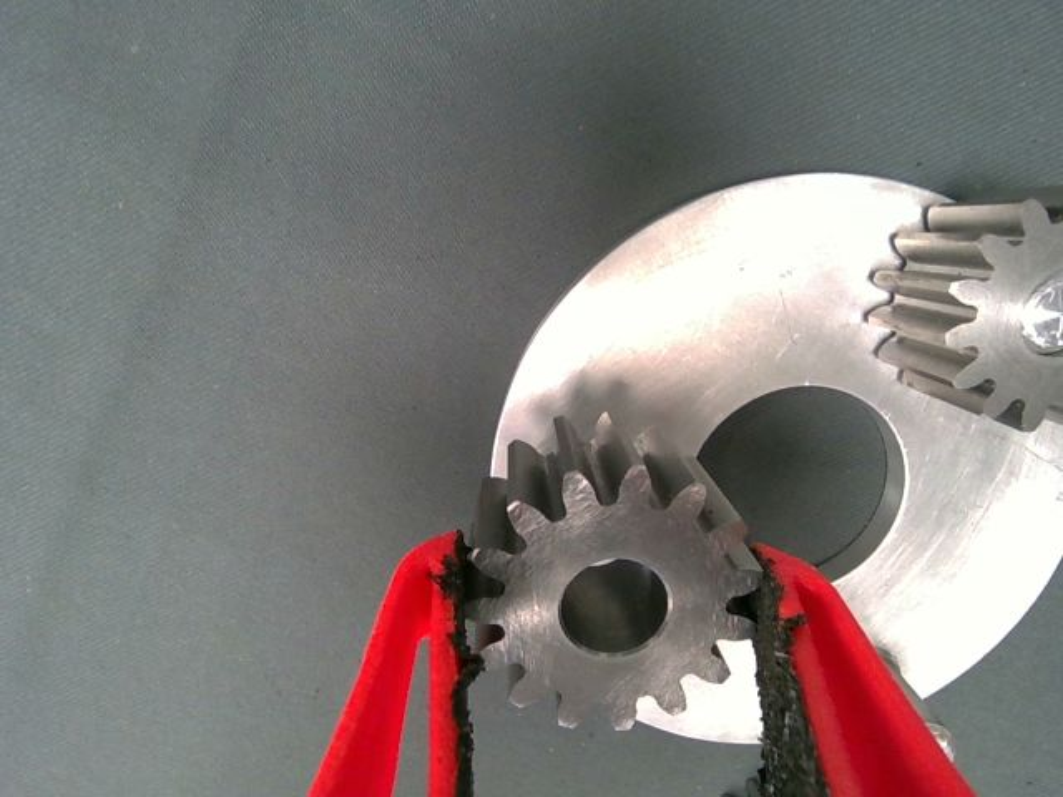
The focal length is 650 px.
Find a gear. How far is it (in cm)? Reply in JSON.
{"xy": [997, 317], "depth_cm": 10.9}
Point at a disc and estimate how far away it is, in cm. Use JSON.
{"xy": [748, 332], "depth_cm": 13.5}
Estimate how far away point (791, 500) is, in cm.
15.0
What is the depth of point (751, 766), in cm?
17.1
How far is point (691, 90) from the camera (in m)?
0.129
